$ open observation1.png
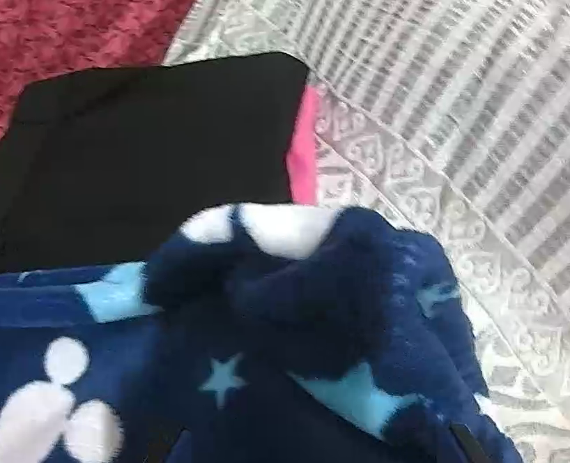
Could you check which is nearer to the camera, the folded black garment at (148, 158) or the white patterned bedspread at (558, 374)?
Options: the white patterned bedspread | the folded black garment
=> the white patterned bedspread
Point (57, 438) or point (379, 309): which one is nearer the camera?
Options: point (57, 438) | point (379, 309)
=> point (379, 309)
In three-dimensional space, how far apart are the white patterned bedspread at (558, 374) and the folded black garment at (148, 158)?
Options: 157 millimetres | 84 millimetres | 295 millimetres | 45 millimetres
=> 295 millimetres
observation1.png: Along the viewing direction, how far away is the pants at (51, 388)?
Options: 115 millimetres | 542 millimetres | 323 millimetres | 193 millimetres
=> 193 millimetres
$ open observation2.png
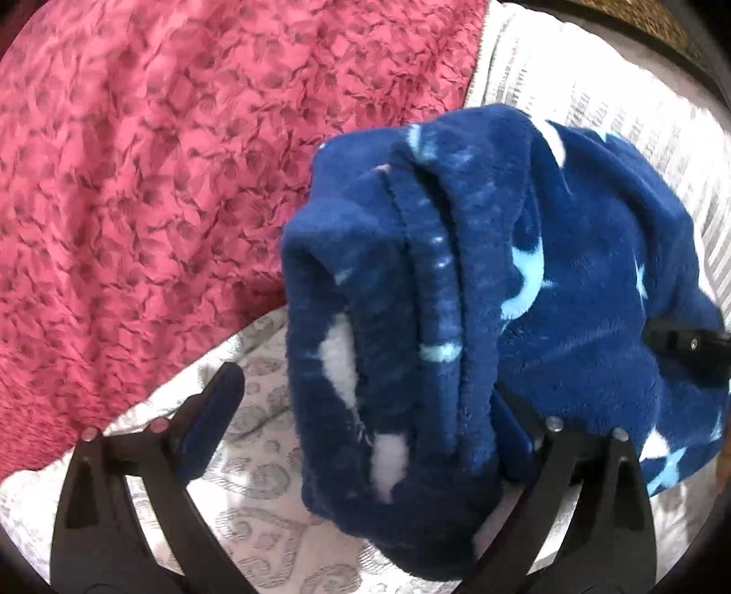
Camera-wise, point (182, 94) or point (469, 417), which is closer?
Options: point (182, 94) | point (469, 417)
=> point (469, 417)
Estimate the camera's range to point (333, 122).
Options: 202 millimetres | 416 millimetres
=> 202 millimetres
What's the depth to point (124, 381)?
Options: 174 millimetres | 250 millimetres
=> 174 millimetres
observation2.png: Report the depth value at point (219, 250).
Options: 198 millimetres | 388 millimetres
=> 198 millimetres
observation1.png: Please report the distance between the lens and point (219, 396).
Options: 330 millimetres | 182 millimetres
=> 182 millimetres
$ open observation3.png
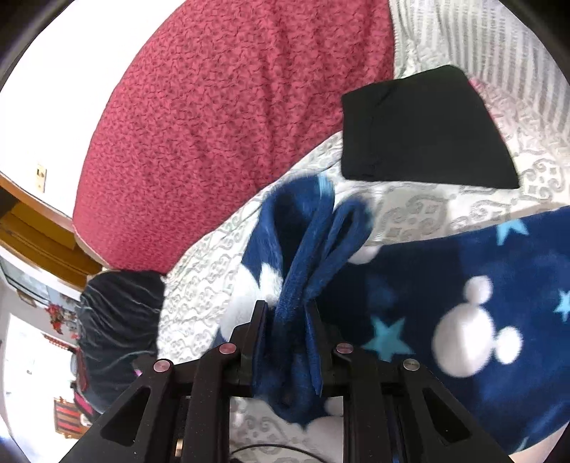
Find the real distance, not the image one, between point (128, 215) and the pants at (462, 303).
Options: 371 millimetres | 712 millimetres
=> 712 millimetres
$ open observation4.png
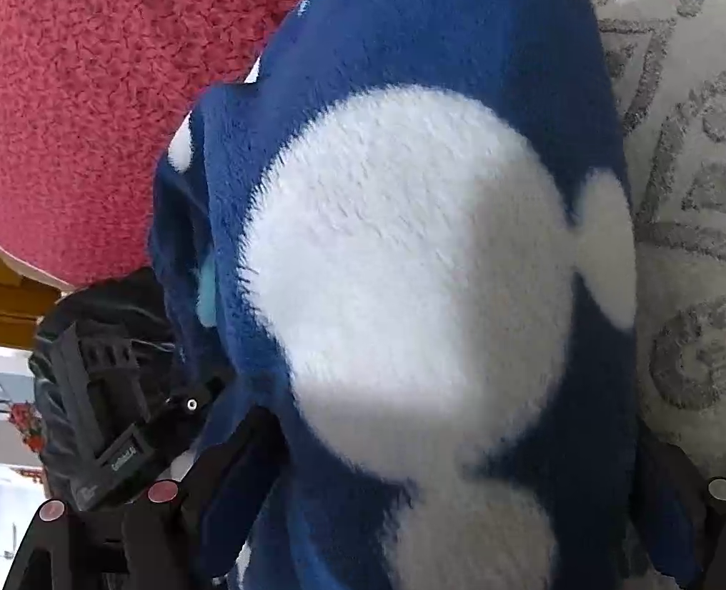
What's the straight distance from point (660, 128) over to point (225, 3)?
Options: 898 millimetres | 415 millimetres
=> 415 millimetres
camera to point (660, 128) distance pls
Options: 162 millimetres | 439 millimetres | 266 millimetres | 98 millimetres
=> 98 millimetres
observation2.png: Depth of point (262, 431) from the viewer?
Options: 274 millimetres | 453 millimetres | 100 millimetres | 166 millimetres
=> 166 millimetres
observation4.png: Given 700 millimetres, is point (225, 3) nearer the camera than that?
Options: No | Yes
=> Yes
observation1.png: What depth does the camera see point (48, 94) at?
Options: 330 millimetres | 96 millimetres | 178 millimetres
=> 330 millimetres
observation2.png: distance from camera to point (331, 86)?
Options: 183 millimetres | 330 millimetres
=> 183 millimetres
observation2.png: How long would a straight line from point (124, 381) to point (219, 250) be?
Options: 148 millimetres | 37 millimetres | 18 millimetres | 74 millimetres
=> 148 millimetres
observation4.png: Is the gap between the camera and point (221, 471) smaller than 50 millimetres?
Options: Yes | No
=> No
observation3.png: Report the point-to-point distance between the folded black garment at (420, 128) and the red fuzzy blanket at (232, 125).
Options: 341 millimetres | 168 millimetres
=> 341 millimetres
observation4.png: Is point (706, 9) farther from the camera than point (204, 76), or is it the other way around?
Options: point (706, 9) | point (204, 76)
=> point (204, 76)
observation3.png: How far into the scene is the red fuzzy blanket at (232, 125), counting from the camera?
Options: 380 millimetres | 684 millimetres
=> 380 millimetres
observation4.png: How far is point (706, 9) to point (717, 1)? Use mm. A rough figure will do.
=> 5 millimetres
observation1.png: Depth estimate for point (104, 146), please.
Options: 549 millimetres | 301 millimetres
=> 301 millimetres
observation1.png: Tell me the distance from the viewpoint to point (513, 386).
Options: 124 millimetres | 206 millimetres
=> 206 millimetres
